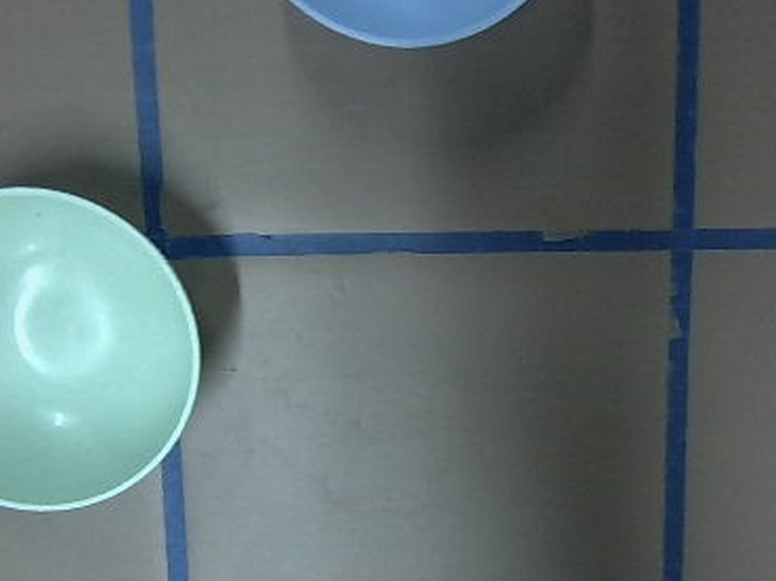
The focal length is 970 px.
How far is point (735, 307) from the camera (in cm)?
45.5
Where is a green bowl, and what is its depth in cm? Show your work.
Position in the image: (36, 357)
Endpoints: (32, 189), (32, 508)
Span in pixels = 508 - 189 = 319 px
Physical span ≈ 13.5 cm
Distance from the camera = focal length × physical span / span in pixels = 970 × 13.5 / 319 = 41.1 cm
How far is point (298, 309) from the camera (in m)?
0.454
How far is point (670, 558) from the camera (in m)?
0.476
